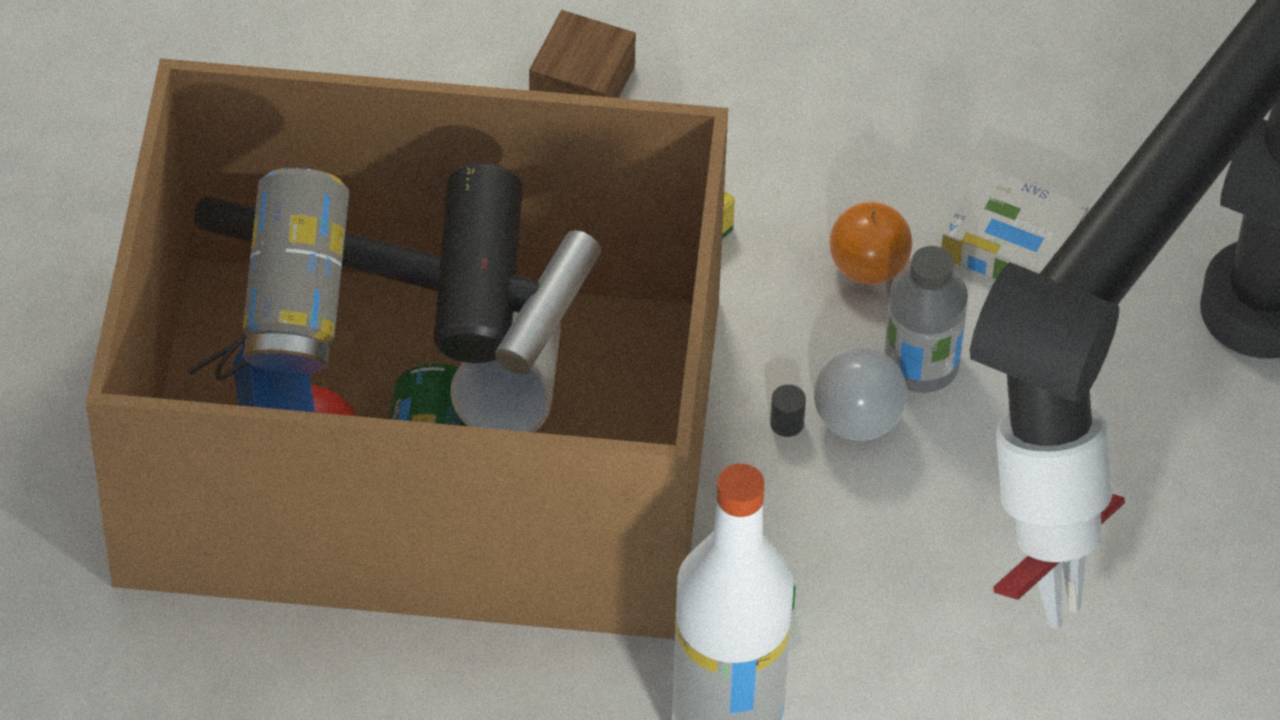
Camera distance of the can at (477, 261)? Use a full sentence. Relative to the camera, the can at (477, 261) sits at a depth of 10.2 ft.
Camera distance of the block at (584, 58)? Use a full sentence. Relative to the camera, the block at (584, 58) sits at a depth of 11.2 ft.
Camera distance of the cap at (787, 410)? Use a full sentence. Relative to the camera, the cap at (787, 410) sits at a depth of 10.6 ft.
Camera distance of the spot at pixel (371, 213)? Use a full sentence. Relative to the camera, the spot at pixel (371, 213) sits at a depth of 10.8 ft.
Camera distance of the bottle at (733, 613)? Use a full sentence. Relative to the camera, the bottle at (733, 613) sits at a depth of 9.6 ft.
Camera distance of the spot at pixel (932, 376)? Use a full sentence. Relative to the camera, the spot at pixel (932, 376) sits at a depth of 10.7 ft.
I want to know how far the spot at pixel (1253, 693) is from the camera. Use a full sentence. The image puts the spot at pixel (1253, 693) at a depth of 10.3 ft.
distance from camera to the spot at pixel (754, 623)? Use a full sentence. The camera sees the spot at pixel (754, 623) at a depth of 9.6 ft.
